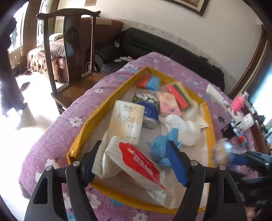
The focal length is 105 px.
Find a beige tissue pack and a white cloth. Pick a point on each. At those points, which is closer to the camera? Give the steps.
Beige tissue pack: pixel (127, 119), depth ≈ 15.7 cm
White cloth: pixel (185, 128), depth ≈ 19.3 cm
Comparison: 15.7 < 19.3
Closer to the camera: beige tissue pack
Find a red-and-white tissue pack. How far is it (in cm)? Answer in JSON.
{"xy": [139, 163], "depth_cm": 9.2}
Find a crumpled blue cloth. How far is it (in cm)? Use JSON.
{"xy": [161, 146], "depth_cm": 12.8}
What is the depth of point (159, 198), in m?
0.09
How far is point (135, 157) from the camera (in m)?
0.09
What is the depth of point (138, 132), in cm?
15.1
